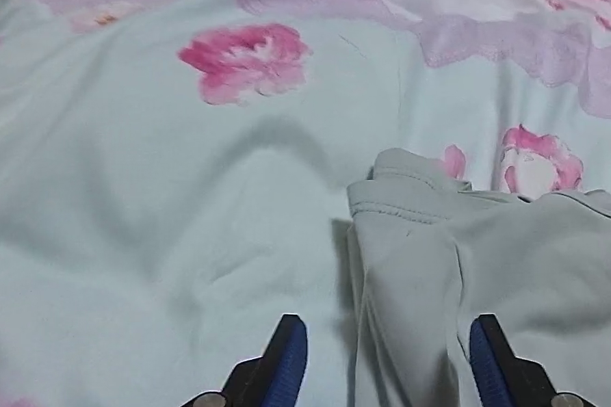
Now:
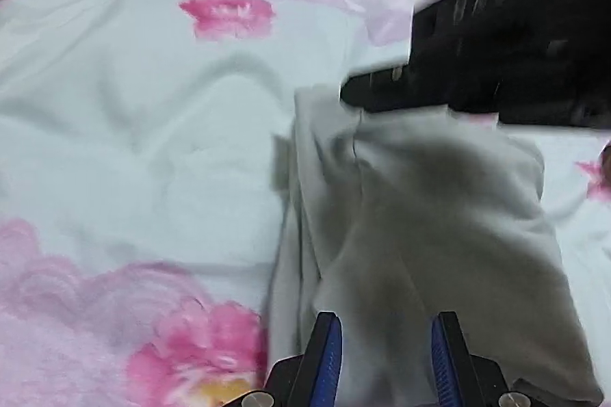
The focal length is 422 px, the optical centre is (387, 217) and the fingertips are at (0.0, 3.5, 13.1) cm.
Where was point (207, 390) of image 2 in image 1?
out of view
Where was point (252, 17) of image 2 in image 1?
[276, 57]
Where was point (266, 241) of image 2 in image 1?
[332, 395]
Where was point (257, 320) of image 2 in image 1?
out of view
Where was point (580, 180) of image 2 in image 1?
out of view
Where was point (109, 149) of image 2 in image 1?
[115, 280]
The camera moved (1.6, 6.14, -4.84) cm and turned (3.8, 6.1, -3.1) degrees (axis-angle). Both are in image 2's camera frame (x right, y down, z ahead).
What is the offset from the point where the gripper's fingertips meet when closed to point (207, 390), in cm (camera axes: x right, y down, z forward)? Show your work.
Same point in image 1: out of view, so can't triangulate
Estimated depth ≈ 13.6 cm
Right of the camera ≈ -6.6 cm
Down from the camera ≈ 6.4 cm
From the fingertips = (right, down, depth) - fingertips = (-6.6, 6.4, 13.6) - (0.0, 3.5, 13.1) = (-6.6, 2.9, 0.5) cm
Between the fingers? no
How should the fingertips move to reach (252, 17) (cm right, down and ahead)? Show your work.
Same point in image 1: (276, 57)
Lens distortion: too large to triangulate
Estimated depth ≈ 25.3 cm
Right of the camera ≈ -9.2 cm
Down from the camera ≈ -13.6 cm
From the fingertips = (right, down, depth) - fingertips = (-9.2, -13.6, 25.3) - (0.0, 3.5, 13.1) = (-9.2, -17.1, 12.2) cm
Between the fingers? no
